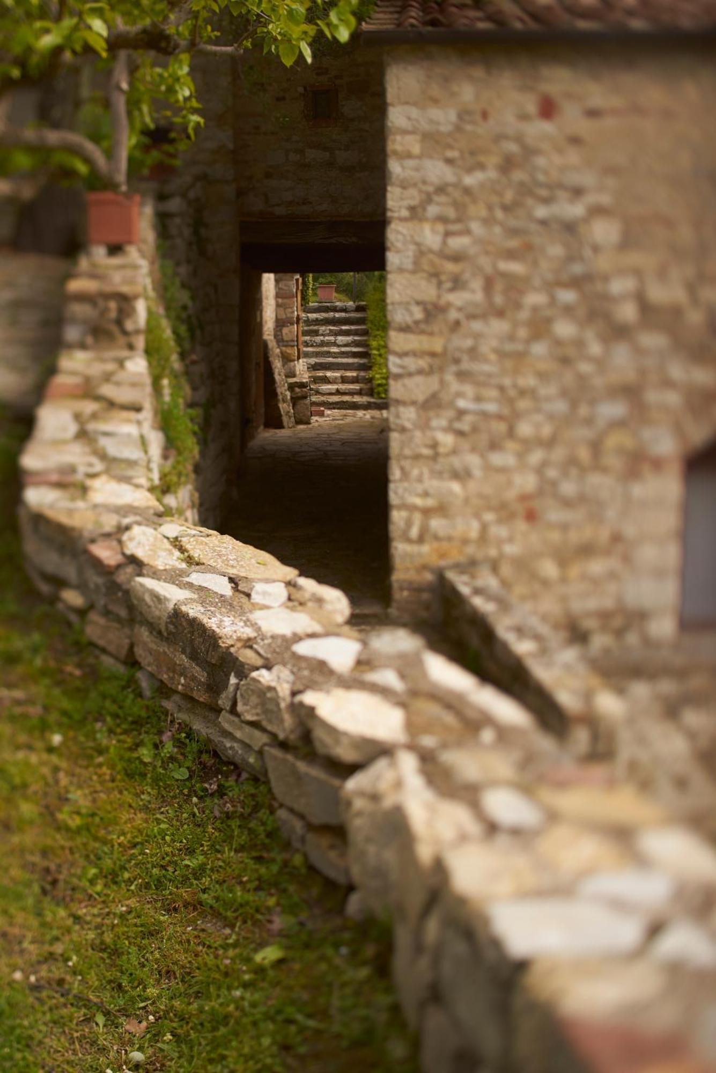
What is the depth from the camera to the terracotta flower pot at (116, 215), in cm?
479.7
